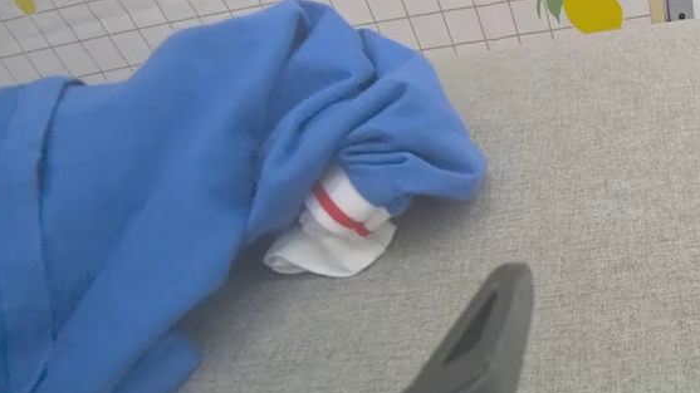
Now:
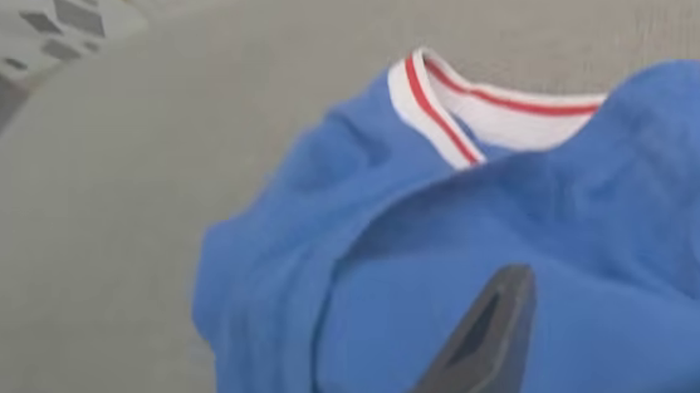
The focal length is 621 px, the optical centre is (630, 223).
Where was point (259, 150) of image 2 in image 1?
hidden
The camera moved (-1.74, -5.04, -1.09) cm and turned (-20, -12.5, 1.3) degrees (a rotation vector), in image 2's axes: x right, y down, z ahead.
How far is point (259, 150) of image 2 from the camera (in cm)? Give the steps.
Match in image 1: hidden, so can't triangulate
Depth by eye ≈ 33.7 cm
